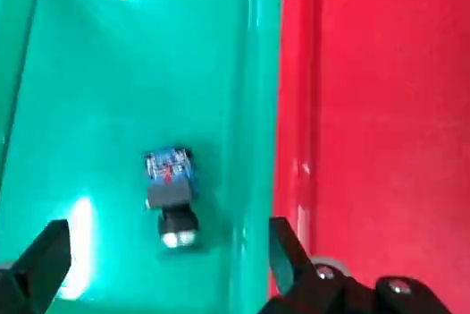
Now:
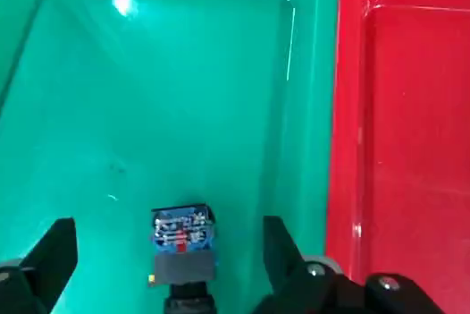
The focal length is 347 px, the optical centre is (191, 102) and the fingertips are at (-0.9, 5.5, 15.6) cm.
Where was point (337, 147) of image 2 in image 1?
[283, 91]
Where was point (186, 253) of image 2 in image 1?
[171, 184]
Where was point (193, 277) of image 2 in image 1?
[177, 200]
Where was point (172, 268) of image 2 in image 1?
[161, 196]
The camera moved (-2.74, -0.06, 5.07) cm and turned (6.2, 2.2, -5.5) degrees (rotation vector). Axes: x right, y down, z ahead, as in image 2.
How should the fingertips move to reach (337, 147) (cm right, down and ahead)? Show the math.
In image 1: (283, 91)
Lens distortion: small
Corrected for the turn = (283, 91) rotated by (-6.2, -2.2, 5.5) degrees = (268, 137)
Shift in x = 268 - 337 = -69 px
Pixels from centre = 268 - 191 = 77 px
Depth = (focal length · move right - pixels from centre · move ahead) / shift = (347 · (-2.74) - 77 · 5.07) / (-69) = (-950.78 - 390.39) / (-69) = -1341.17 / (-69) = 19.4 cm
Right of the camera = (x - centre x) · depth / focal length = (337 - 191) · 19.4 / 347 = 8.2 cm
Down from the camera = (y - centre y) · depth / focal length = (147 - 102) · 19.4 / 347 = 2.5 cm
Offset = (right, down, depth) - fingertips = (8.2, 2.5, 19.4) - (-0.9, 5.5, 15.6) = (9.1, -3.0, 3.8) cm
Is that point where the fingertips would close? no
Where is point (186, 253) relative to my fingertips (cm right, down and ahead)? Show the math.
In image 1: (171, 184)
Lens distortion: small
Corrected for the turn = (171, 184) rotated by (-6.2, -2.2, 5.5) degrees = (147, 222)
Shift in x = 147 - 186 = -39 px
Pixels from centre = 147 - 191 = -44 px
Depth = (focal length · move right - pixels from centre · move ahead) / shift = (347 · (-2.74) - (-44) · 5.07) / (-39) = (-950.78 - (-223.08)) / (-39) = -727.7 / (-39) = 18.7 cm
Right of the camera = (x - centre x) · depth / focal length = (186 - 191) · 18.7 / 347 = -0.3 cm
Down from the camera = (y - centre y) · depth / focal length = (253 - 102) · 18.7 / 347 = 8.1 cm
Offset = (right, down, depth) - fingertips = (-0.3, 8.1, 18.7) - (-0.9, 5.5, 15.6) = (0.6, 2.6, 3.1) cm
Is that point where the fingertips would close? no
